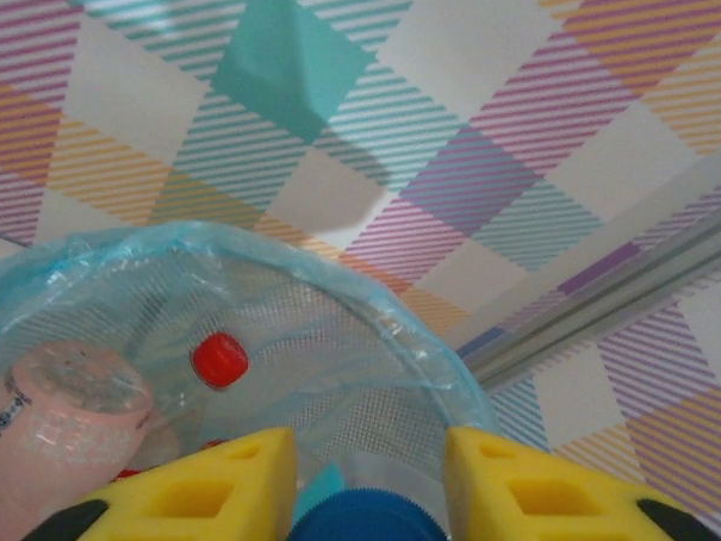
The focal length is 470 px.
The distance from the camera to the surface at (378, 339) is 10.3 inches.
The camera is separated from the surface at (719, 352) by 15.6 inches.
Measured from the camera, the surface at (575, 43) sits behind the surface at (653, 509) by 10.0 inches.
